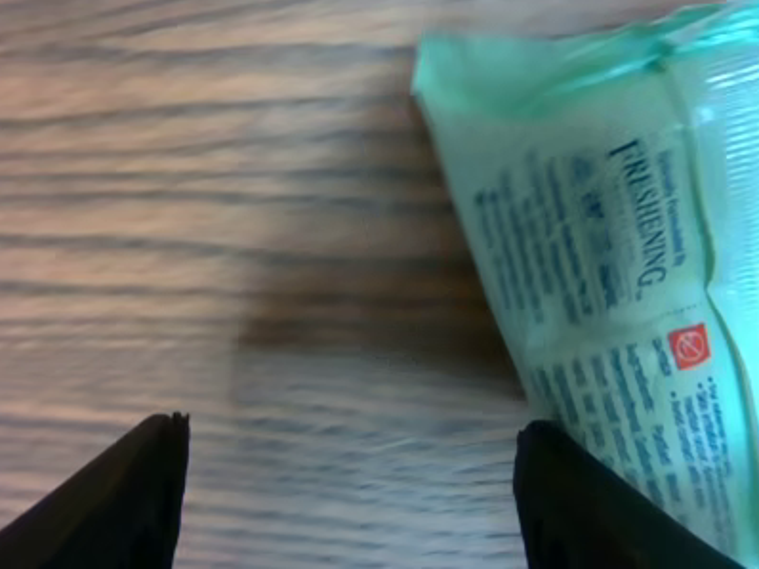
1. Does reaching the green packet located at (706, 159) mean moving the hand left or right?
right
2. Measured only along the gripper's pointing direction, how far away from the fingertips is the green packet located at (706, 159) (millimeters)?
around 18mm
